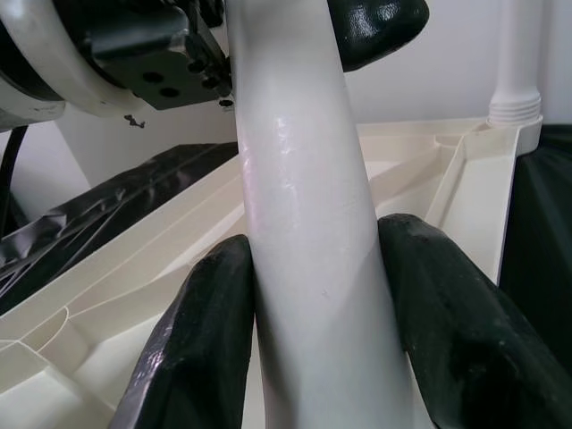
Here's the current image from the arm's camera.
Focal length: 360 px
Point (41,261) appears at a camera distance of 419mm.
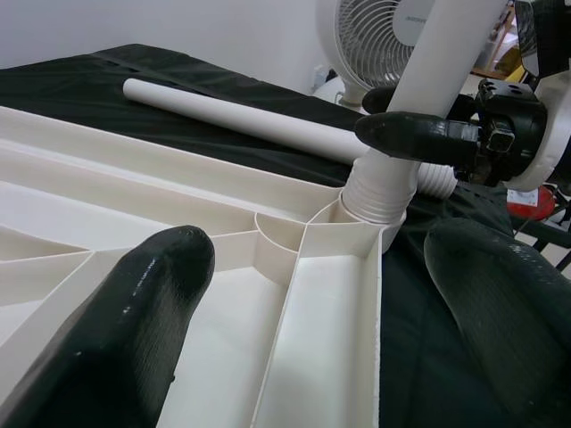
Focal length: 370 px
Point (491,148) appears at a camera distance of 197mm.
